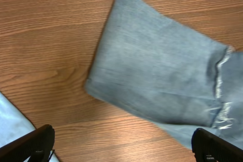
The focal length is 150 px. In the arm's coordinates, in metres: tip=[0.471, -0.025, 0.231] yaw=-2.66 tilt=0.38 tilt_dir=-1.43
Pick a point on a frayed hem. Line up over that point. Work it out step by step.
Frayed hem: pixel (218, 90)
Spot straight below the gripper: (109, 86)
Error right in the picture ≈ 0.275 m
Error up in the picture ≈ -0.013 m
Picture right, in the arm's axes = (cos(yaw), sin(yaw)) = (cos(-2.66), sin(-2.66)) = (-0.886, -0.463)
Picture up, in the arm's axes = (-sin(yaw), cos(yaw)) = (0.463, -0.886)
Move = error right × picture right + error up × picture up = 0.275 × (-0.886, -0.463) + (-0.013) × (0.463, -0.886) = (-0.250, -0.116) m
Target = tip + move = (0.471, -0.025) + (-0.250, -0.116) = (0.221, -0.141) m
Length of the move = √((-0.250)² + (-0.116)²) = 0.276 m
Lined up before moving (within 0.02 m)? 0.276 ≥ 0.02, so no
